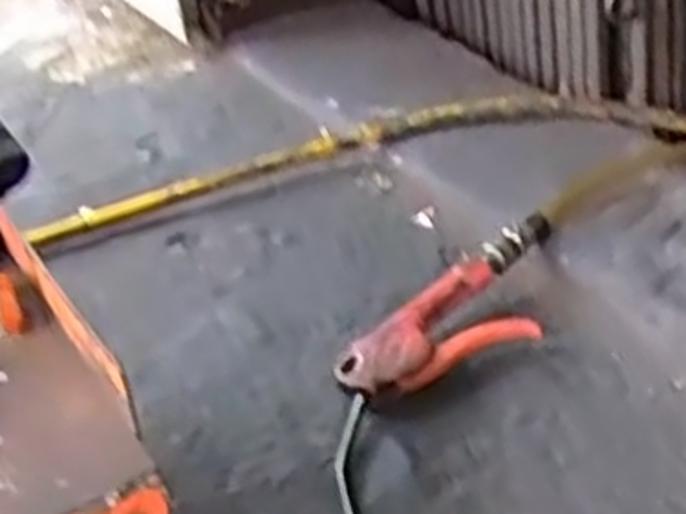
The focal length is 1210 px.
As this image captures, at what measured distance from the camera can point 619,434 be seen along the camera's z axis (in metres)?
0.690

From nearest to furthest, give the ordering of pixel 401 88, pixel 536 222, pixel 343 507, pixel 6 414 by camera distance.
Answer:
pixel 6 414
pixel 343 507
pixel 536 222
pixel 401 88

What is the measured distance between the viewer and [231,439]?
2.430ft

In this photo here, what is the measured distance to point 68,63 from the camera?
1.288 meters

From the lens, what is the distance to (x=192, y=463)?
73.0 cm

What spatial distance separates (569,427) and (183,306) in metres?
0.302

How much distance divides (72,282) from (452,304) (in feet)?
1.039

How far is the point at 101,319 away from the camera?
0.880 meters

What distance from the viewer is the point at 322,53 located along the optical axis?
3.859 feet

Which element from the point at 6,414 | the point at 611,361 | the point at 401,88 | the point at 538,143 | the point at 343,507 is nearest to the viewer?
the point at 6,414

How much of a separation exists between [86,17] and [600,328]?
828 mm

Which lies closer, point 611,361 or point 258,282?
point 611,361

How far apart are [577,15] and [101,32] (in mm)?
552

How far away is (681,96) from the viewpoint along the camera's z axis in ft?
3.364

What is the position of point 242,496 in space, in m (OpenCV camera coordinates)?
(-0.058, 0.140, 0.698)

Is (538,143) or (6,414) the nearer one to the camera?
(6,414)

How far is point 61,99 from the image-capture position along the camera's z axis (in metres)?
1.195

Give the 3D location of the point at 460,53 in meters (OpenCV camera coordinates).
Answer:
(0.111, -0.190, 1.146)

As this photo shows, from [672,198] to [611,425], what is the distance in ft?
0.714

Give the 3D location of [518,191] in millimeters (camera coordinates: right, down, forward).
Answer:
(138, -52, 948)

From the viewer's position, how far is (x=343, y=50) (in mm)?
1180

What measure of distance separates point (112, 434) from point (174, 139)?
0.640 meters

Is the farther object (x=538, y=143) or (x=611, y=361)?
(x=538, y=143)
